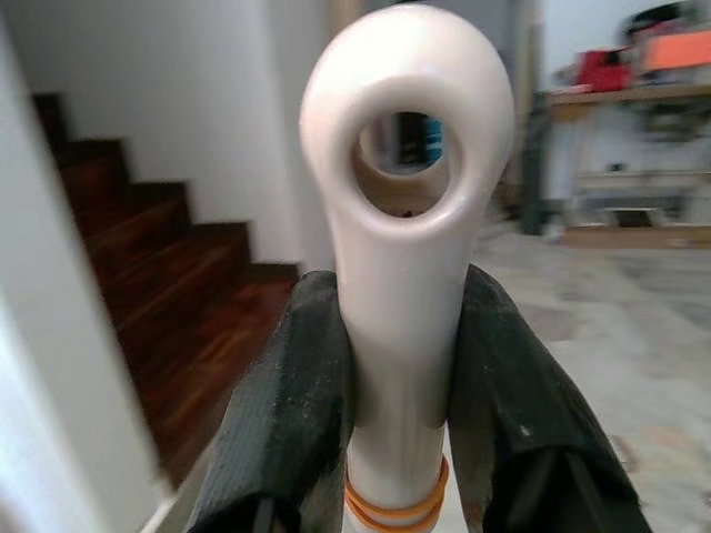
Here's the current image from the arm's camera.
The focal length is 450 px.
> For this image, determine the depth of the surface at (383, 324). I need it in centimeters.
6.9
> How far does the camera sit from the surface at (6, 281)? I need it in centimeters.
63.5
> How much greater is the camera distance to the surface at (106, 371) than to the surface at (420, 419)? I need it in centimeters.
70.3
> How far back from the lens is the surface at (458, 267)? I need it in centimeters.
6.9
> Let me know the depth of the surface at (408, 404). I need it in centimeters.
7.9
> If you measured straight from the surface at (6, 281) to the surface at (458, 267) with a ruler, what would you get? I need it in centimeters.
76.5
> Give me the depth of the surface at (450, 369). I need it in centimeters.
7.9
